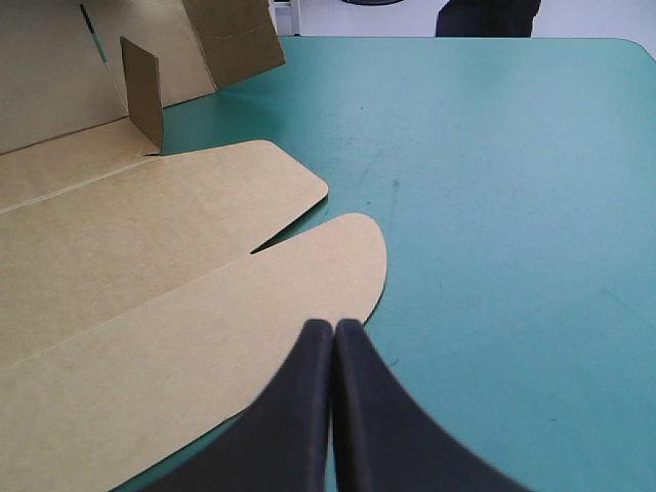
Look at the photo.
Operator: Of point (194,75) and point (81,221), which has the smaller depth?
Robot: Point (81,221) is in front.
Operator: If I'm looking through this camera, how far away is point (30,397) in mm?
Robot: Looks like 288 millimetres.
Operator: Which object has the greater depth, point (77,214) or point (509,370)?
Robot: Point (77,214) sits farther back.
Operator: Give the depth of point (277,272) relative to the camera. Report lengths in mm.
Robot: Roughly 362 millimetres.
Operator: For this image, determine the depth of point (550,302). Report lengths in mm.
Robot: Depth: 337 millimetres.
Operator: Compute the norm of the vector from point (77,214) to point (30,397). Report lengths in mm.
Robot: roughly 167 millimetres
